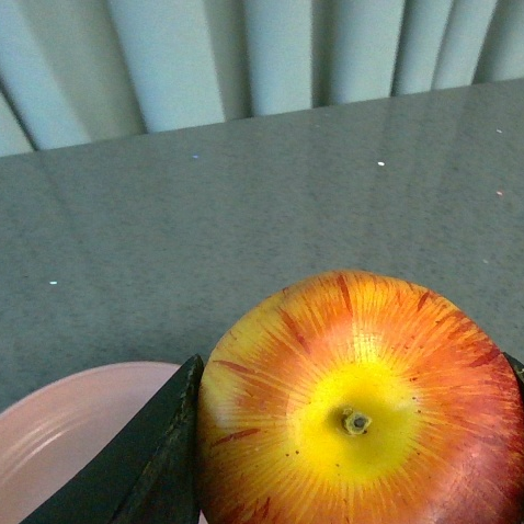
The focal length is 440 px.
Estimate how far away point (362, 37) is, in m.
0.489
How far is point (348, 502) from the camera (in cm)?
6.9
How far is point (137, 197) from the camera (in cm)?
42.7
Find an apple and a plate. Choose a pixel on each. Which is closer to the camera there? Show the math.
Apple: at (357, 402), depth ≈ 7.8 cm
Plate: at (25, 454), depth ≈ 24.8 cm
Depths: 7.8 < 24.8
Answer: apple
